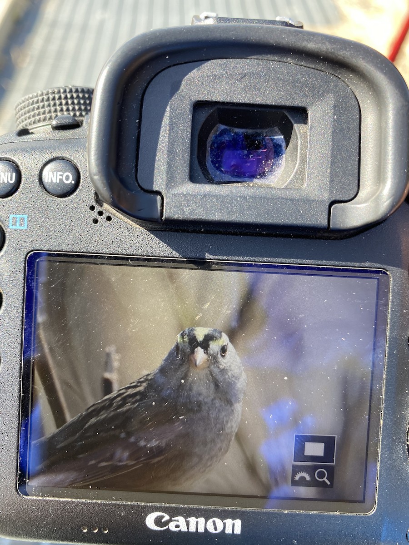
Real size comparison: the screen bezel versus the canon logo text. Which is bigger?
Answer: Looks like the screen bezel.
